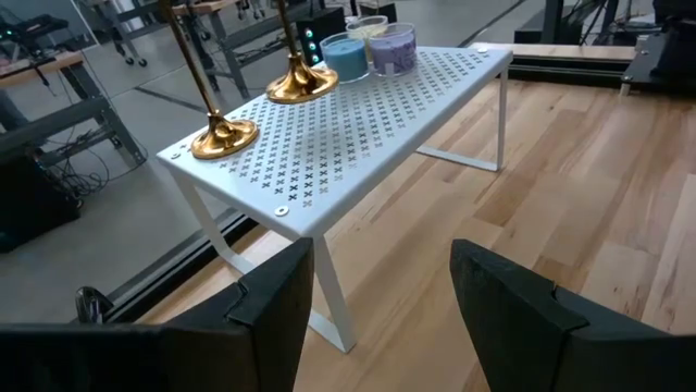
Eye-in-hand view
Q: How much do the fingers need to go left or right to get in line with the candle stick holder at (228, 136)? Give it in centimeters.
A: It's 12.8 cm left.
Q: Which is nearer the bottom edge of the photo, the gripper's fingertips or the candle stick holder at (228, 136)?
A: The gripper's fingertips are nearer the bottom of the photo than the candle stick holder at (228, 136).
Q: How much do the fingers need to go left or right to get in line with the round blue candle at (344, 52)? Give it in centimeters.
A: It's 1.9 cm left.
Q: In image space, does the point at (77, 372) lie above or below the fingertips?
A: The point at (77, 372) appears below the fingertips in the camera image.
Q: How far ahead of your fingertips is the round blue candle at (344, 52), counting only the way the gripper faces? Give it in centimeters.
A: 33.4 cm from the fingertips.
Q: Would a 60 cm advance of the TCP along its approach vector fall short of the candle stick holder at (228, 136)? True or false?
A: False.
